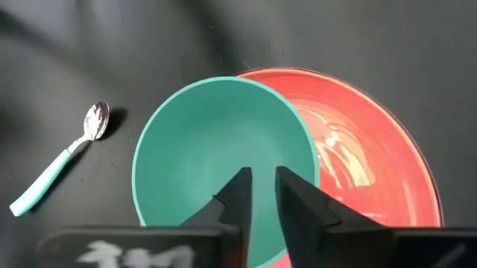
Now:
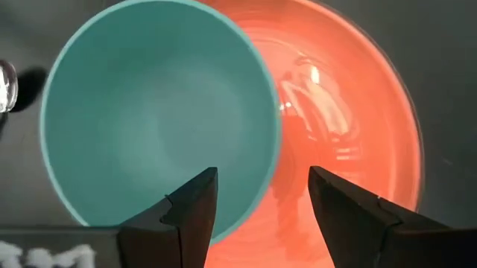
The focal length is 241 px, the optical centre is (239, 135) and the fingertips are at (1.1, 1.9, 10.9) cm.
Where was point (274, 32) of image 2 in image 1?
[311, 102]
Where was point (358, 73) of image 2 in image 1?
[382, 141]
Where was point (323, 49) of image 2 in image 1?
[352, 119]
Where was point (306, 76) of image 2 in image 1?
[337, 139]
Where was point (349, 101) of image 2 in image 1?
[372, 162]
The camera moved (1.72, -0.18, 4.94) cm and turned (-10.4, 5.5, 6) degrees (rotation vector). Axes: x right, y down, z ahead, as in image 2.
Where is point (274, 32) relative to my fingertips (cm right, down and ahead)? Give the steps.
Match in image 1: (311, 102)
Lens distortion: small
Without the rotation = (311, 102) rotated by (10.4, -5.5, -6) degrees = (283, 51)
Disparity in y = 51 - 32 = 19 px
Pixels from centre = 51 - 135 = -84 px
Depth = (focal length × move down - pixels from centre × move ahead) / disparity = (241 × (-0.18) - (-84) × 4.94) / 19 = (-43.38 - (-414.96)) / 19 = 371.58 / 19 = 19.6 cm
Right of the camera = (x - centre x) × depth / focal length = (274 - 239) × 19.6 / 241 = 2.8 cm
Down from the camera = (y - centre y) × depth / focal length = (32 - 135) × 19.6 / 241 = -8.4 cm
From the fingertips = (right, down, depth) - fingertips = (2.8, -8.4, 19.6) - (1.1, 1.9, 10.9) = (1.7, -10.3, 8.7) cm
Would the fingertips close on that exact spot? no
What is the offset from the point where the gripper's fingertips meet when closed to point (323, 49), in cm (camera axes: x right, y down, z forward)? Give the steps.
Match in image 1: (352, 119)
Lens distortion: small
Without the rotation = (352, 119) rotated by (10.4, -5.5, -6) degrees = (324, 65)
Disparity in y = 65 - 49 = 16 px
Pixels from centre = 65 - 135 = -70 px
Depth = (focal length × move down - pixels from centre × move ahead) / disparity = (241 × (-0.18) - (-70) × 4.94) / 16 = (-43.38 - (-345.8)) / 16 = 302.42 / 16 = 18.9 cm
Right of the camera = (x - centre x) × depth / focal length = (323 - 239) × 18.9 / 241 = 6.6 cm
Down from the camera = (y - centre y) × depth / focal length = (49 - 135) × 18.9 / 241 = -6.7 cm
From the fingertips = (right, down, depth) - fingertips = (6.6, -6.7, 18.9) - (1.1, 1.9, 10.9) = (5.5, -8.6, 8.0) cm
Would the fingertips close on that exact spot? no
